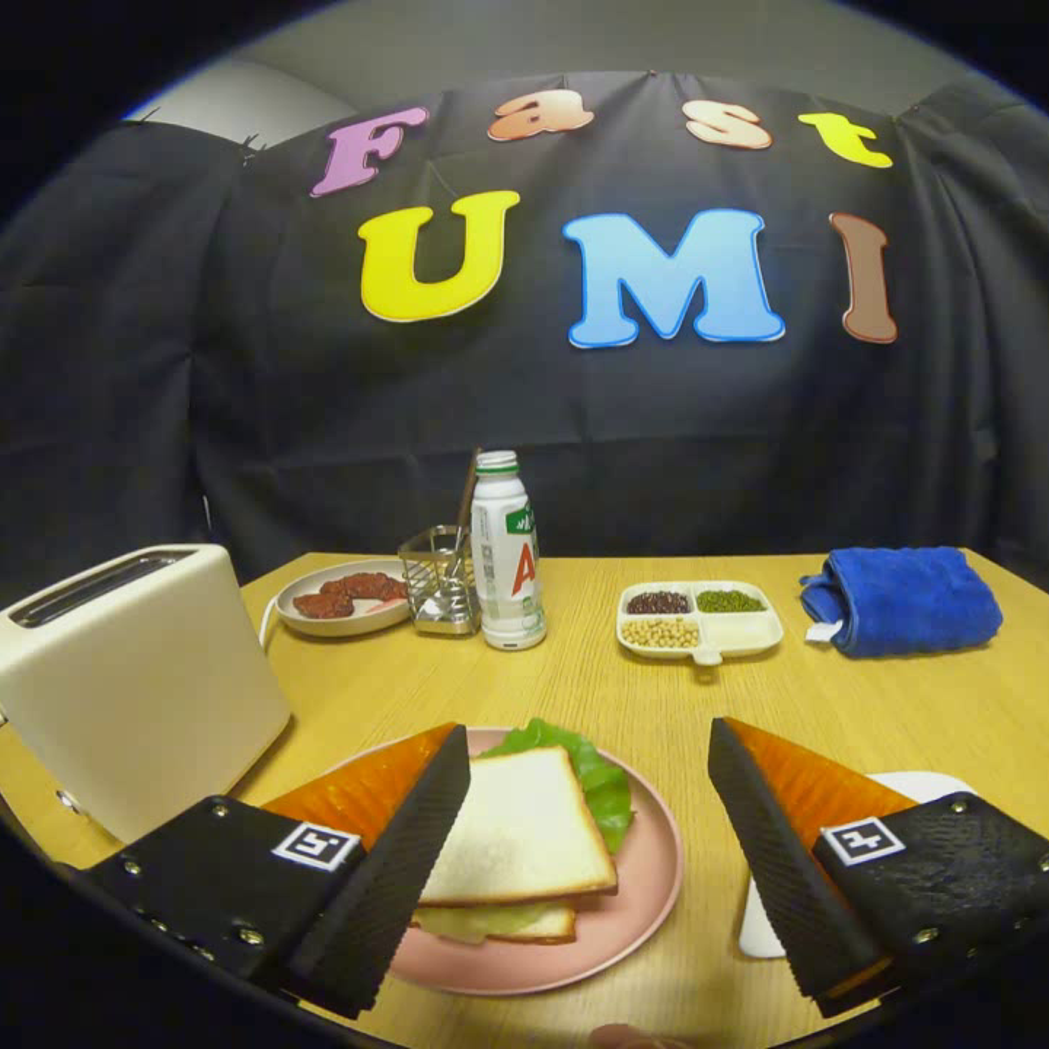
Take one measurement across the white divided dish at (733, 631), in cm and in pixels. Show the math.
Physical size ≈ 16.2 cm
Edge pixels: (617, 622), (780, 622)
Apparent size = 780 - 617 = 163 px
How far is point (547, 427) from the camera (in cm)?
74.5
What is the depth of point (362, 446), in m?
0.79
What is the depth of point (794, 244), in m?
0.61
